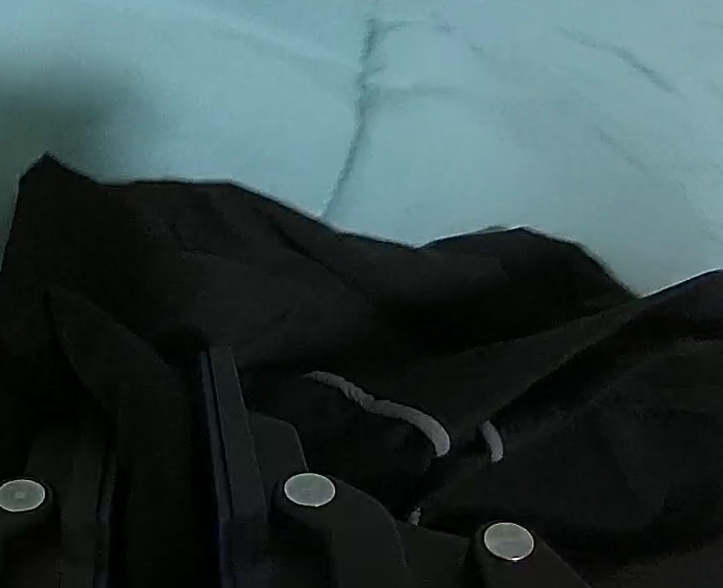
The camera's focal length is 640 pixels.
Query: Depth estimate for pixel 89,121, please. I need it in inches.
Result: 6.1 inches
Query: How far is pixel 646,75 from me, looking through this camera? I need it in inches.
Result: 14.1 inches
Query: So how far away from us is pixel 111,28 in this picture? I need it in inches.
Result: 6.4 inches
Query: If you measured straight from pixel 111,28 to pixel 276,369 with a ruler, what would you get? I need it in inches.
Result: 4.2 inches
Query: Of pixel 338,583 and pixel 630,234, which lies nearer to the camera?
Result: pixel 338,583
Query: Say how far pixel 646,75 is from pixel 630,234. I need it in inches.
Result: 4.6 inches
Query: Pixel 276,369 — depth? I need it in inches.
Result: 6.2 inches
